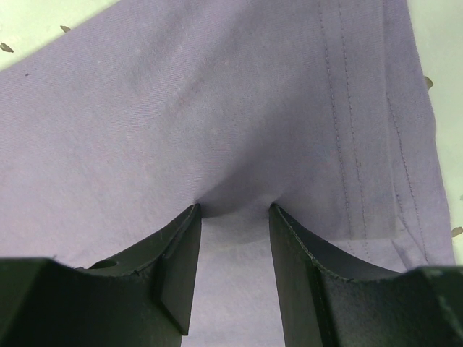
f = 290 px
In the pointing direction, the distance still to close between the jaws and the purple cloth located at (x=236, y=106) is 24 millimetres.
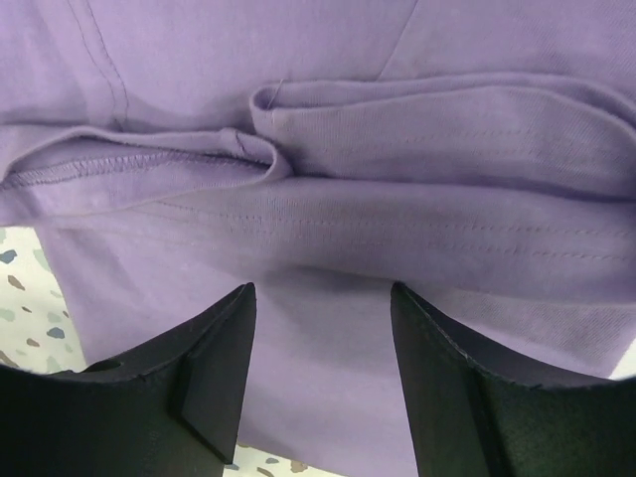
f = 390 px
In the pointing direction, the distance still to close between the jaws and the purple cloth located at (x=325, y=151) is 24 millimetres.
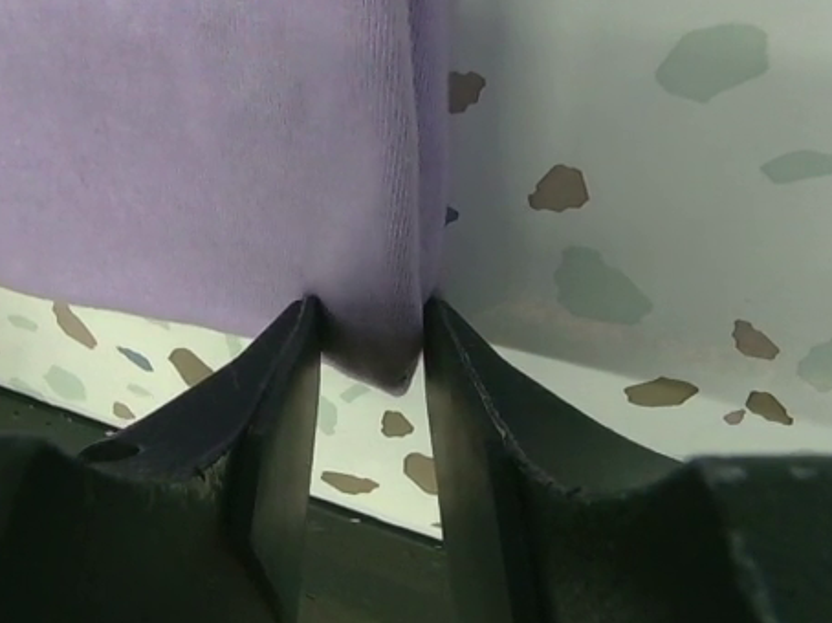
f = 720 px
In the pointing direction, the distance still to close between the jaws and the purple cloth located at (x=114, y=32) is 24 millimetres.
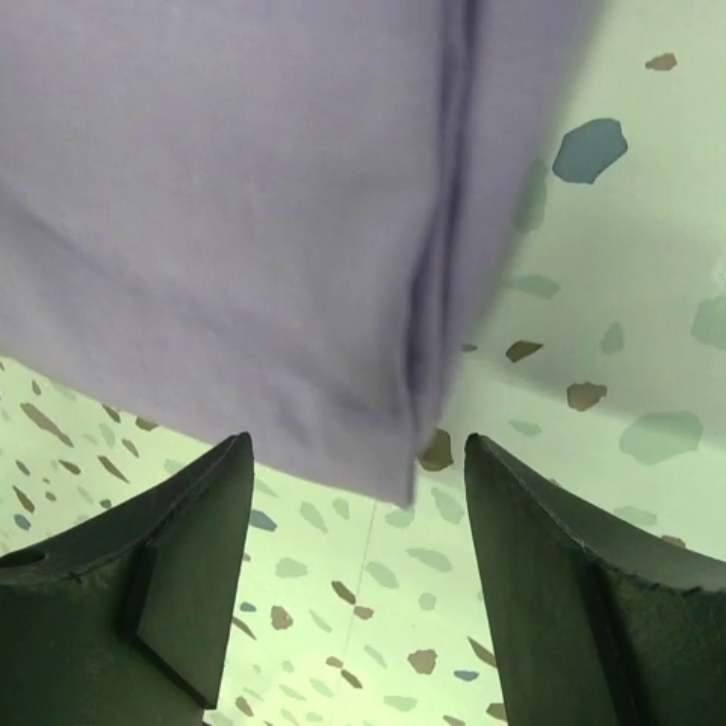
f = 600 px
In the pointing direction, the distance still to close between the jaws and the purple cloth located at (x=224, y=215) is 60 millimetres.
